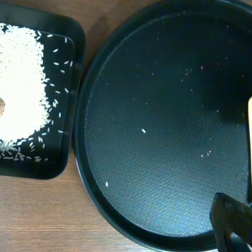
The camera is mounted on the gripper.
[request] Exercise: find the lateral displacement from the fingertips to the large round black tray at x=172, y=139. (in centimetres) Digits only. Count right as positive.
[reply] +10.1
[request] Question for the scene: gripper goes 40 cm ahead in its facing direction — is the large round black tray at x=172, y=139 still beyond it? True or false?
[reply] False
